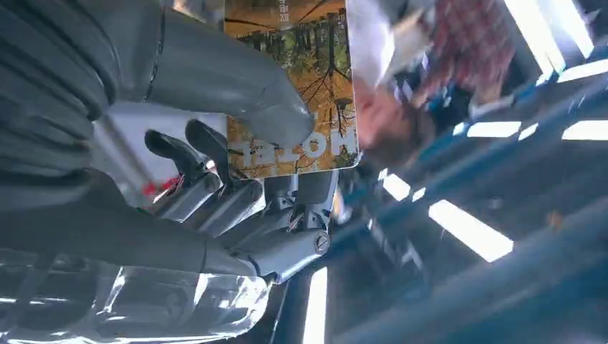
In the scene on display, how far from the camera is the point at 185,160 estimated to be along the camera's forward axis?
16.0 cm

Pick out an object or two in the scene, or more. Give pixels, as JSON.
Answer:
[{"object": "card", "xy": [326, 94]}]
